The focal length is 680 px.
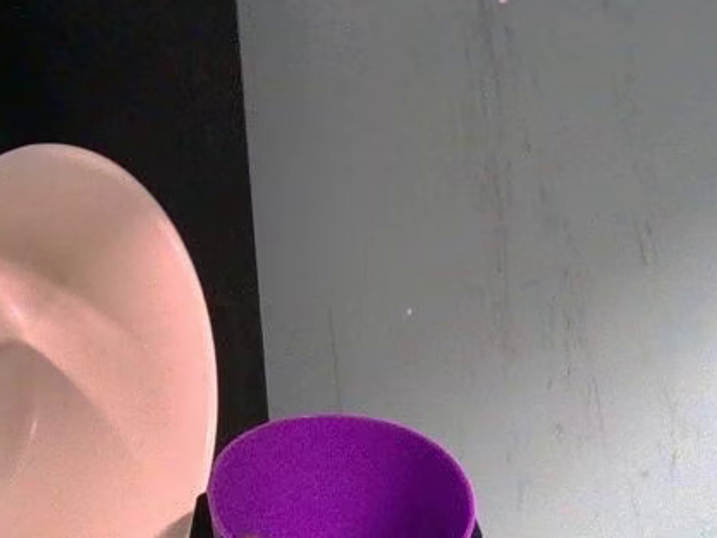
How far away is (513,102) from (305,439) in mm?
636

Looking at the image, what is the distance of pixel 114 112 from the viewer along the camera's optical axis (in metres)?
0.336

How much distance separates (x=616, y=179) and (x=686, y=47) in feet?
0.471

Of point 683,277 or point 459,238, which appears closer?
point 683,277

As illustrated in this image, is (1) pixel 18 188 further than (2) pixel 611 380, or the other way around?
(2) pixel 611 380

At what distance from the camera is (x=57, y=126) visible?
0.966ft

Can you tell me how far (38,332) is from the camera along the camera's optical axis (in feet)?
0.790

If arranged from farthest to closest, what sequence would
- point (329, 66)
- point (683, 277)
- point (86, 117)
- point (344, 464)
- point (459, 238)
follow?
point (329, 66) → point (459, 238) → point (683, 277) → point (86, 117) → point (344, 464)

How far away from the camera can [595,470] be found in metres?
0.681

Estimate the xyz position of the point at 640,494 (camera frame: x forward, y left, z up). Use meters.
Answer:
(0.669, -0.264, -0.213)

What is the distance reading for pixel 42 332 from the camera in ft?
0.791

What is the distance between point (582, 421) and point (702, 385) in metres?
0.111

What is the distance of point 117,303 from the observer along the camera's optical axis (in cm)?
23.7

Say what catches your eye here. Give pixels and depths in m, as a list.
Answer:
- cup (337,514): 0.164 m
- bowl (186,305): 0.240 m

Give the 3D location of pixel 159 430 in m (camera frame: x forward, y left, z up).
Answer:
(0.239, 0.072, -0.059)

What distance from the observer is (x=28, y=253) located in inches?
8.58

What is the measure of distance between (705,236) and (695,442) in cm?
19.3

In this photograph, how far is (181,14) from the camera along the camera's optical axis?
41.6 cm
